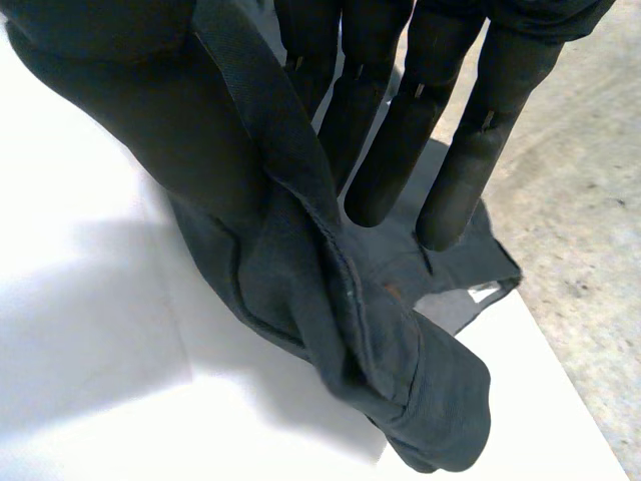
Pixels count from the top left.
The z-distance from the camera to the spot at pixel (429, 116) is 5.0 inches.
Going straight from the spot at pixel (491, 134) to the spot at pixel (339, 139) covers 1.9 inches.
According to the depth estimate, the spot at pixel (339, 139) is 5.3 inches from the camera.
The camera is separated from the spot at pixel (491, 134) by 4.6 inches.
